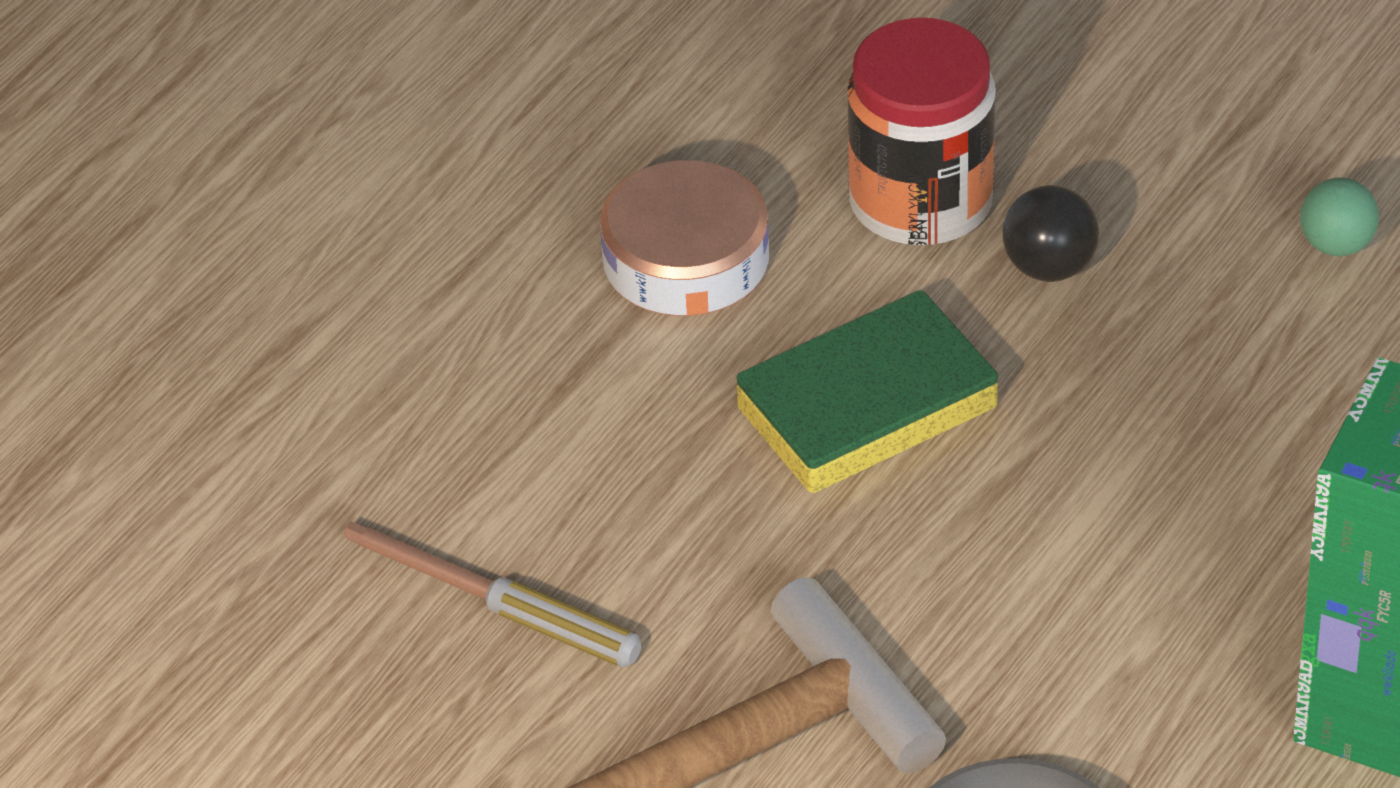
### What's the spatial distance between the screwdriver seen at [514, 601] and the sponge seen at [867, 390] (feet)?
0.7 ft

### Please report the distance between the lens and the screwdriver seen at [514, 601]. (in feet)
7.4 ft

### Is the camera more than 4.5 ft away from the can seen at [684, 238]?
Yes

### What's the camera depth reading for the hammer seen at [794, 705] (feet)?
7.2 ft

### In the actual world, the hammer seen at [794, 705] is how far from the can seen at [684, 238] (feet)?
1.0 ft

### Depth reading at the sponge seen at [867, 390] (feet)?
7.6 ft

